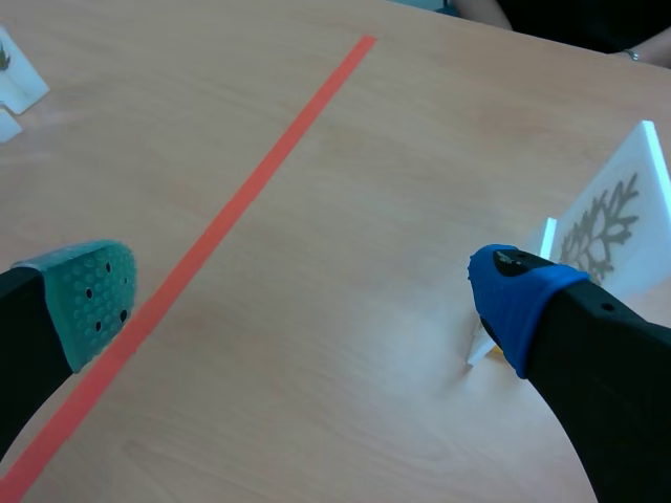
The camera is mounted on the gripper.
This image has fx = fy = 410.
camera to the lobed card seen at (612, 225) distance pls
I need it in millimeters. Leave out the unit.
244
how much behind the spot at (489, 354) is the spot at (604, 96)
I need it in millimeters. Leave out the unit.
157
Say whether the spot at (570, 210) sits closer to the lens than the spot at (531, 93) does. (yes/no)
Yes.
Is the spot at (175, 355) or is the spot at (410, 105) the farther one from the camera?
spot at (410, 105)
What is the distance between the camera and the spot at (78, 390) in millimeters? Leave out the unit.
306
